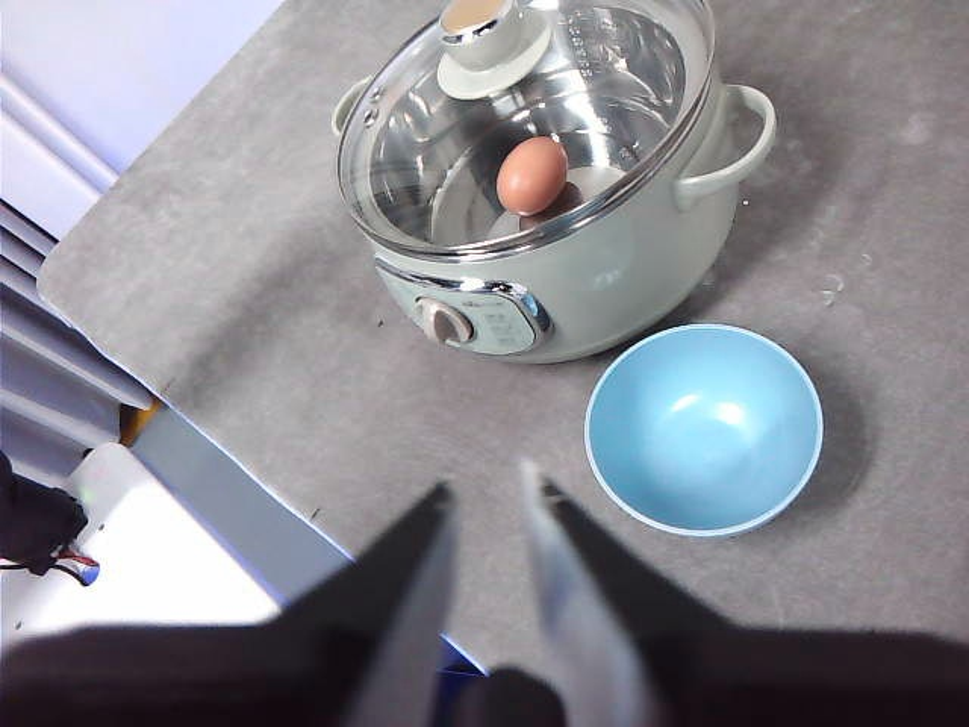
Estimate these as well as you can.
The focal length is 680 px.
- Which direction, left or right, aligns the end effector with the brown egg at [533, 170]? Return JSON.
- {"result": "right"}
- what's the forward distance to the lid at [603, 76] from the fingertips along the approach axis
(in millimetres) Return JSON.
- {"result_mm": 392}
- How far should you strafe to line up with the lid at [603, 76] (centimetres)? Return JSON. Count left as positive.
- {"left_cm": -7.4}
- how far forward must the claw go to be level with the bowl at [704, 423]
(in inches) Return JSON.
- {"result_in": 9.8}
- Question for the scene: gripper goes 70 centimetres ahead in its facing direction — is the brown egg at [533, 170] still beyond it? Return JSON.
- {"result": false}
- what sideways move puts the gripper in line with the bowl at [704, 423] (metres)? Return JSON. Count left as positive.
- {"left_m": -0.124}
